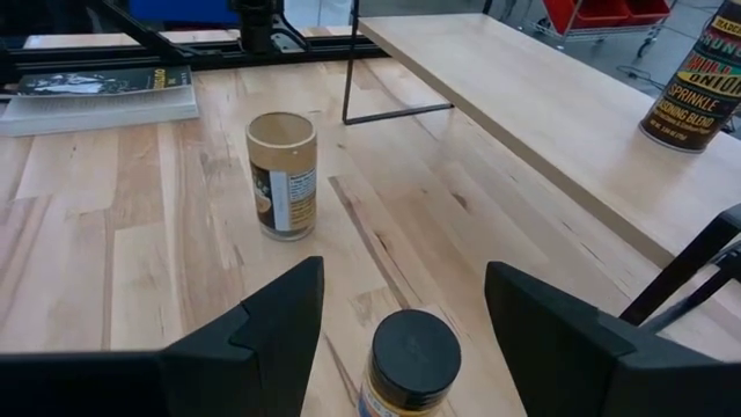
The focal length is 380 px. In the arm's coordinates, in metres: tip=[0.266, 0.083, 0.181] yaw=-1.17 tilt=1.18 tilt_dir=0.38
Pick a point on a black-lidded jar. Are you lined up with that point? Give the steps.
Black-lidded jar: pixel (412, 370)
Going straight down, the gripper lands at: (383, 405)
Error right in the picture ≈ 0.014 m
Error up in the picture ≈ 0.012 m
Picture right, in the arm's axes = (cos(yaw), sin(yaw)) = (cos(-1.17), sin(-1.17)) = (0.390, -0.921)
Picture up, in the arm's axes = (-sin(yaw), cos(yaw)) = (0.921, 0.390)
Move = error right · picture right + error up · picture up = 0.014 · (0.390, -0.921) + 0.012 · (0.921, 0.390) = (0.017, -0.008) m
Target = tip + move = (0.266, 0.083) + (0.017, -0.008) = (0.283, 0.075) m
Distance to move = √(0.017² + (-0.008)²) = 0.019 m
Lined up (within 0.02 m)? 0.019 < 0.02, so yes
